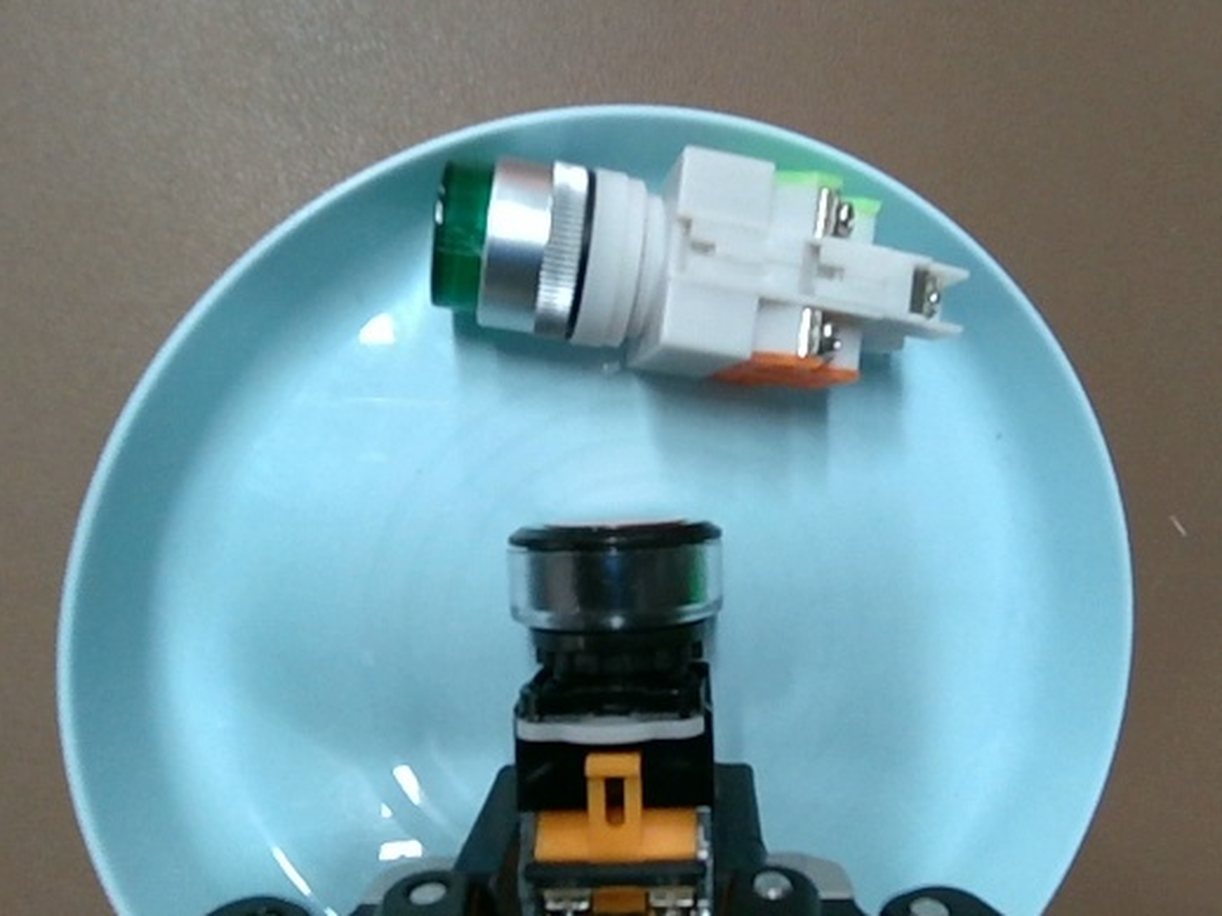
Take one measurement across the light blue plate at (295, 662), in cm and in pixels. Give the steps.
True size ~ 17.8 cm
Opposite edges: (79, 533), (1120, 508)
Size in the image = sqrt((1120 - 79)**2 + (533 - 508)**2) = 1041 px
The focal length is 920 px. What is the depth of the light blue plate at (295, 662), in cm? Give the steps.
Depth = focal length * true size / size in the image = 920 * 17.8 / 1041 = 15.7 cm
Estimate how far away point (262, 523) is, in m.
0.15
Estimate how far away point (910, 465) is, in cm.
18.1
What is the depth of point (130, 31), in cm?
15.0
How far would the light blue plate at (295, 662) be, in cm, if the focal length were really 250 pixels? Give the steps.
Depth = focal length * true size / size in the image = 250 * 17.8 / 1041 = 4.3 cm
